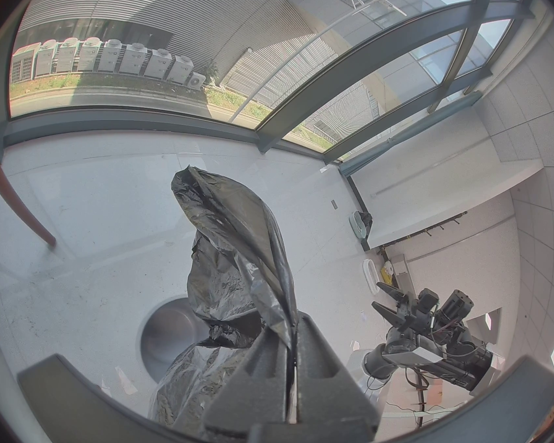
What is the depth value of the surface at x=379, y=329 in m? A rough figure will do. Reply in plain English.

Its depth is about 1.6m.

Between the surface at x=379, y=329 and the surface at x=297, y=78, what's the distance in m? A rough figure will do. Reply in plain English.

2.5m or so.

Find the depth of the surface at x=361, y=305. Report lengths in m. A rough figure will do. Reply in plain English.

The camera is 1.4m from the surface at x=361, y=305.

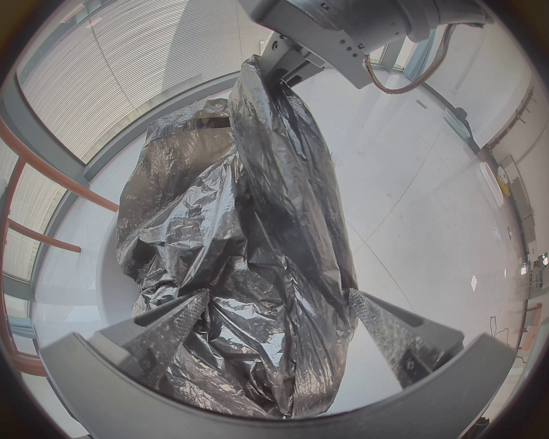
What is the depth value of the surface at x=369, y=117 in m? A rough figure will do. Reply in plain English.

Its depth is about 0.5m.

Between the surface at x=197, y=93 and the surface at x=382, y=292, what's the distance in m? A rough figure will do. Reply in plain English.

1.1m or so.

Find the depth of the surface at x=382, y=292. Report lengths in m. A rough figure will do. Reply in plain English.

The camera is 0.3m from the surface at x=382, y=292.

